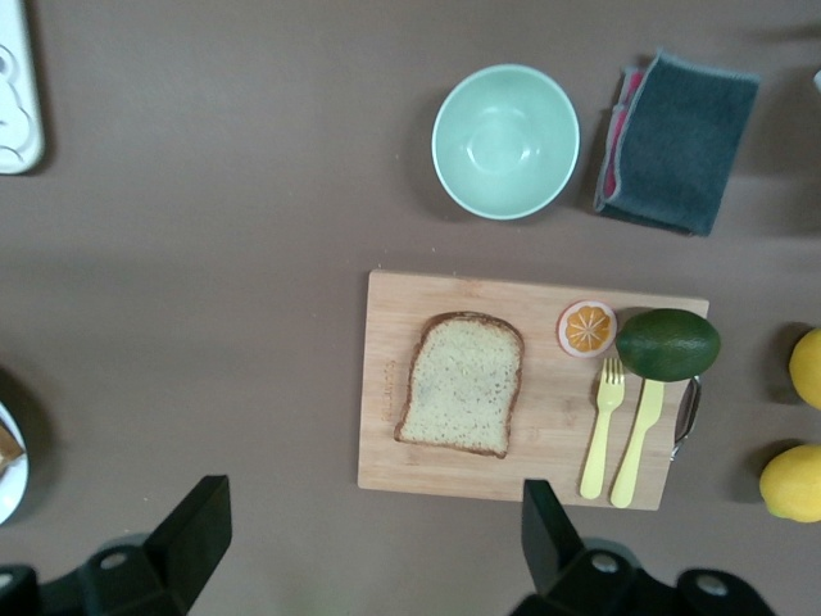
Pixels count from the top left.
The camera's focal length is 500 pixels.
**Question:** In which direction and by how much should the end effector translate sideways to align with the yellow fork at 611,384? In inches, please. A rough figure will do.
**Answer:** 8 inches right

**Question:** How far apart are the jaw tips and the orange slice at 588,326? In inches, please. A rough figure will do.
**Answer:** 14 inches

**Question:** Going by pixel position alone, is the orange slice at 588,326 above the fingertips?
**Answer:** yes

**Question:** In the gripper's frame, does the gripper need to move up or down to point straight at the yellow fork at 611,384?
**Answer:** down

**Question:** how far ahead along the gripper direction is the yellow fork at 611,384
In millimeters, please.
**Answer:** 317 millimeters

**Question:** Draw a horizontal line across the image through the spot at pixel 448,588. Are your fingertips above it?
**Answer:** yes

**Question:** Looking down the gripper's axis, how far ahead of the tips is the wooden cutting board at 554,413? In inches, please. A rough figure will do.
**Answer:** 13 inches

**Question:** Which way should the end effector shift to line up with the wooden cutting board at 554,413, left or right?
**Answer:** right

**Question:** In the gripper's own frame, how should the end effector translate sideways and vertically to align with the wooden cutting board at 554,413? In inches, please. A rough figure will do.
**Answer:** 6 inches right / 3 inches down

